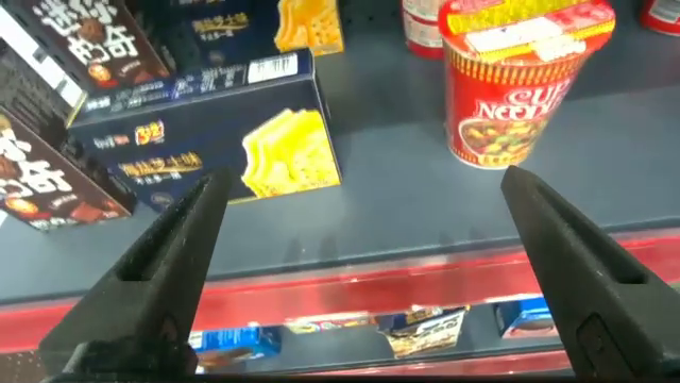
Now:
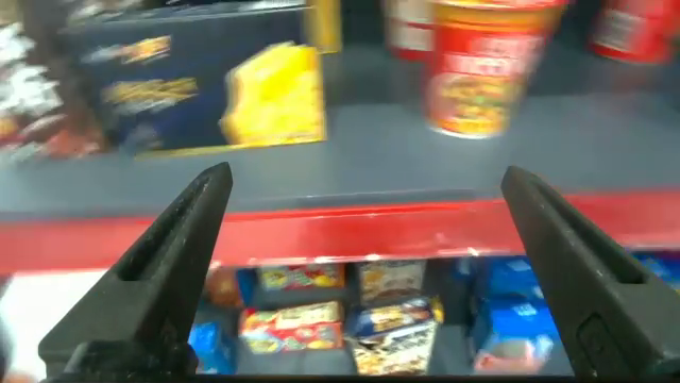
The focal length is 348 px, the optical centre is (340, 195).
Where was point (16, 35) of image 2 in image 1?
[11, 141]
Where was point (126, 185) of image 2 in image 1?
hidden
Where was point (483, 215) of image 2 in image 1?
[511, 268]
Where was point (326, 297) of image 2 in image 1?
hidden
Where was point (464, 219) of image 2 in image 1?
[491, 273]
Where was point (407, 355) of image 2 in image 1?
[438, 336]
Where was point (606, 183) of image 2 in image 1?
[645, 221]
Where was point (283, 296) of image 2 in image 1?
hidden
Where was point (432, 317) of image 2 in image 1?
[460, 309]
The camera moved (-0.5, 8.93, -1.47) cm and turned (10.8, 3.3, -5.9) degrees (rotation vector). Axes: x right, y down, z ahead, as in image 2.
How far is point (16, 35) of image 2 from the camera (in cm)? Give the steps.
Match in image 1: (11, 141)
Lens distortion: small
Corrected for the turn = (11, 141) rotated by (-10.8, -3.3, 5.9) degrees = (-17, 170)
Shift in y = 170 - 35 = 135 px
Pixels from centre = 170 - 195 = -25 px
Depth = (focal length · move down - pixels from centre · move ahead) / shift = (348 · 8.93 - (-25) · (-1.47)) / 135 = (3107.64 - 36.75) / 135 = 3070.89 / 135 = 22.7 cm
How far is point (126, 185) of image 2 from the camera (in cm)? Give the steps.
Match in image 1: hidden, so can't triangulate
Estimated depth ≈ 26.5 cm
